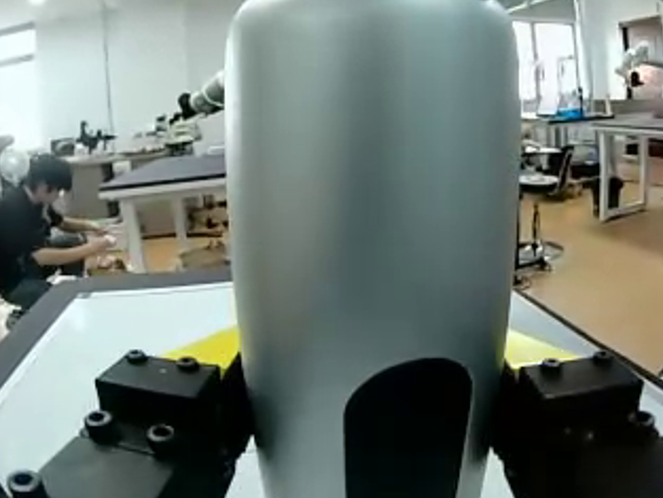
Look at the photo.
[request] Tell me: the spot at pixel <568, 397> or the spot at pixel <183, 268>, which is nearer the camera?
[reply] The spot at pixel <568, 397>
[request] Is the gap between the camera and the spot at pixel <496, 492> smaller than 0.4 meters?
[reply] Yes
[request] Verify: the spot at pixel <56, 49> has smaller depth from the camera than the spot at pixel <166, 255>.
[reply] No
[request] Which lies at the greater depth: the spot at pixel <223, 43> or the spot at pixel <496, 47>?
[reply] The spot at pixel <223, 43>
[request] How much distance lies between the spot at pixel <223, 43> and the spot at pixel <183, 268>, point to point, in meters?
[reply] Approx. 3.42 meters
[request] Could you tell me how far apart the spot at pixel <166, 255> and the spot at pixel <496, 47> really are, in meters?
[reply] Approx. 3.51 meters
